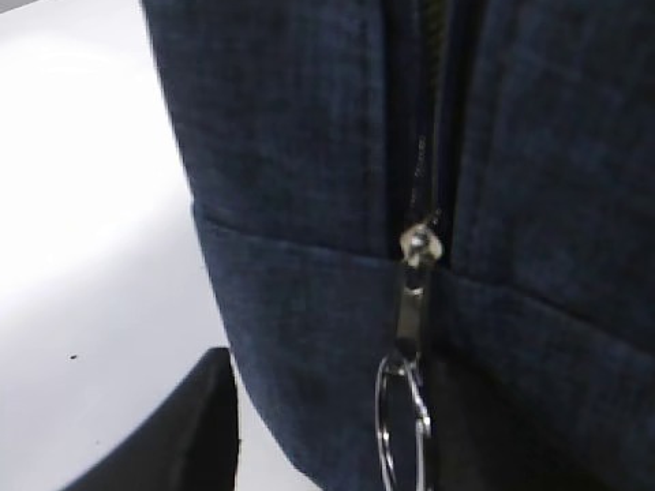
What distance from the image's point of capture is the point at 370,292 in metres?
0.11

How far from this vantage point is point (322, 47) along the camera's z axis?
90 millimetres

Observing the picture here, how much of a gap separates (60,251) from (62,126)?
0.13 metres

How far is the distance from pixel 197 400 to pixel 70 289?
0.627 feet

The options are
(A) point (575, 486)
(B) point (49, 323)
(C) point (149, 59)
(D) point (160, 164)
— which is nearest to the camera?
(A) point (575, 486)

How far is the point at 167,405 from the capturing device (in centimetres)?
9.5

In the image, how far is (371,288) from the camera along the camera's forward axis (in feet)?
0.36

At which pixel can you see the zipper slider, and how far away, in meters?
(416,242), 0.100 meters

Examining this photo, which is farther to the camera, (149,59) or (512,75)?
(149,59)

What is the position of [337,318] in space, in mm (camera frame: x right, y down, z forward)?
(2, 13, 120)

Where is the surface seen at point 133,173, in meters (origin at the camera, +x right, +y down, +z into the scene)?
(-0.096, -0.035, 0.332)

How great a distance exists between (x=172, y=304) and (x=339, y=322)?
5.63 inches

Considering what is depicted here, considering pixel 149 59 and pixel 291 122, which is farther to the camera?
pixel 149 59

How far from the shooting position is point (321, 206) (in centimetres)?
10.6

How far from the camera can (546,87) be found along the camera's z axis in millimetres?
76

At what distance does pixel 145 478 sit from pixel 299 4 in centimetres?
6.2

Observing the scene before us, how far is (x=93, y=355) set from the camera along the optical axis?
236 millimetres

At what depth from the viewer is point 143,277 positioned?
26.5 cm
